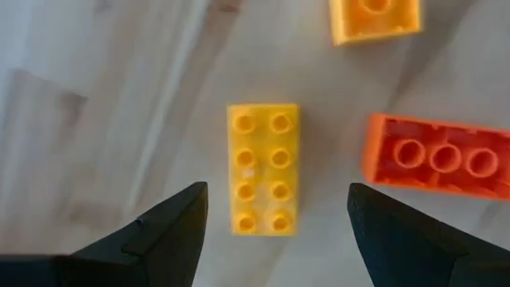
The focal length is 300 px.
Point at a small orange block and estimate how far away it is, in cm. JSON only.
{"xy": [375, 6], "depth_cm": 12.6}
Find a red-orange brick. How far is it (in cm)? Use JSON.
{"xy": [444, 157], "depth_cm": 13.6}
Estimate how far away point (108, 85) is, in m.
0.16
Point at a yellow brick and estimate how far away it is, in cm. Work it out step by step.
Location: (263, 167)
Edge pixels: (264, 104), (264, 235)
Size in pixels = 235 − 104 = 131 px
True size ≈ 6.3 cm
Depth = focal length × true size ÷ size in pixels = 300 × 6.3 ÷ 131 = 14.4 cm
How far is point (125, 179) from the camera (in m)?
0.17
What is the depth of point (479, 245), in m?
0.07
